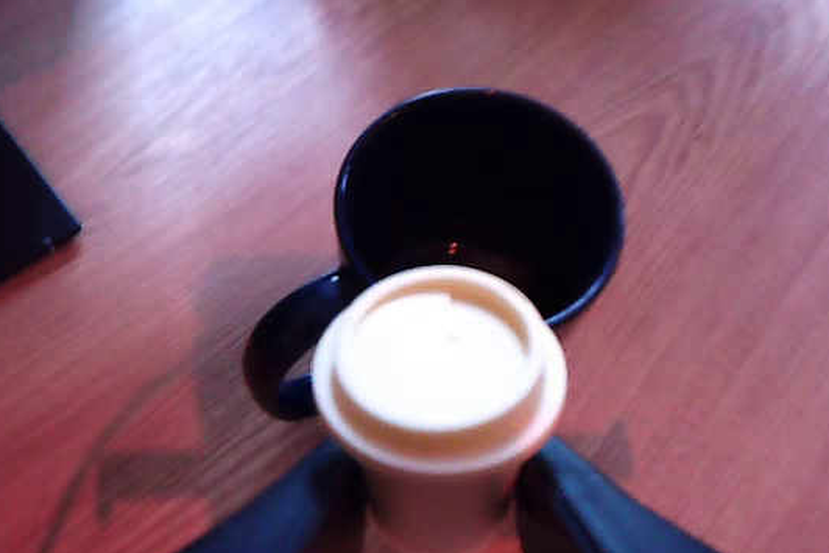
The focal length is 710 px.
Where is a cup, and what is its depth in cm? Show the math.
Pixel: (440, 371)
Endpoints: (353, 454), (560, 349)
Apparent size = sqrt((560 - 353)^2 + (454 - 349)^2) = 232 px
Physical size ≈ 3.1 cm
Distance from the camera = focal length * physical size / apparent size = 710 * 3.1 / 232 = 9.5 cm
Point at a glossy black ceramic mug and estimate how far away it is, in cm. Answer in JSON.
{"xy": [468, 176], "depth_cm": 24.8}
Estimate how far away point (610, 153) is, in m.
0.322
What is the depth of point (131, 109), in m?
0.321
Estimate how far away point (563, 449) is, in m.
0.112
